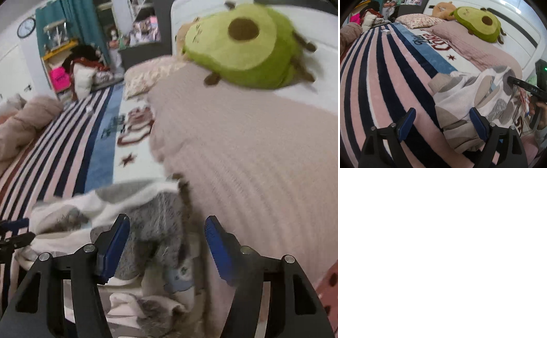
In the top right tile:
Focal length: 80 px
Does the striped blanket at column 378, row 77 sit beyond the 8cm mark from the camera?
Yes
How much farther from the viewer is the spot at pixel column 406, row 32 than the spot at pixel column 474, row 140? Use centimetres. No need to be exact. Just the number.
30
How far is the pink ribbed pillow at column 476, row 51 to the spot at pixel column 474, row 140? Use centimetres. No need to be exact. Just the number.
33
